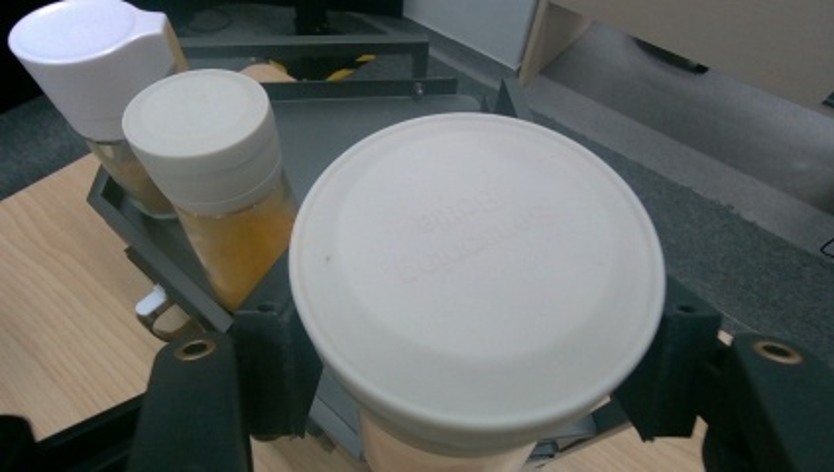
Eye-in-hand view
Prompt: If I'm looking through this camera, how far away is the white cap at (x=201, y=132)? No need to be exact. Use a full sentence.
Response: The distance from the camera to the white cap at (x=201, y=132) comes out to 16 cm.

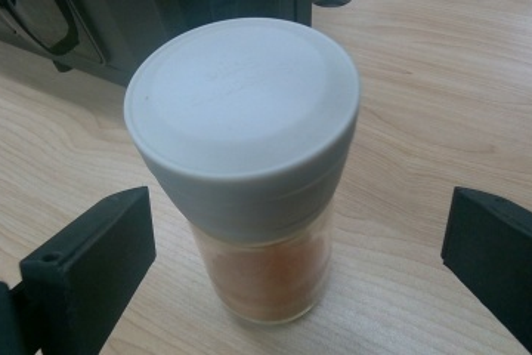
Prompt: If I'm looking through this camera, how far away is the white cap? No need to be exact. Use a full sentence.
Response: The distance from the camera to the white cap comes out to 7 cm.

